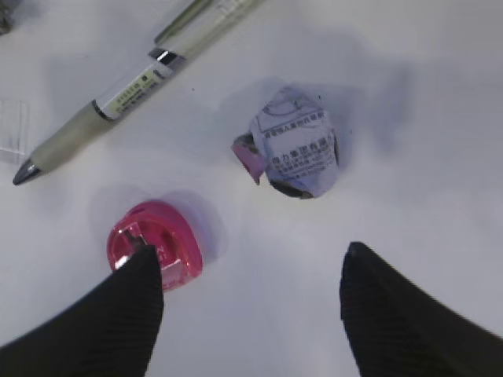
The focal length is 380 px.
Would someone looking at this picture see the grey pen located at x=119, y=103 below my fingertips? no
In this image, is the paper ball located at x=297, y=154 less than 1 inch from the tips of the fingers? no
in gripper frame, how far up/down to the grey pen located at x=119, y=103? up 1.3 inches
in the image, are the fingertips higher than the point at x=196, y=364 yes
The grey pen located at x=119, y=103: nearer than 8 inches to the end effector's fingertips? yes
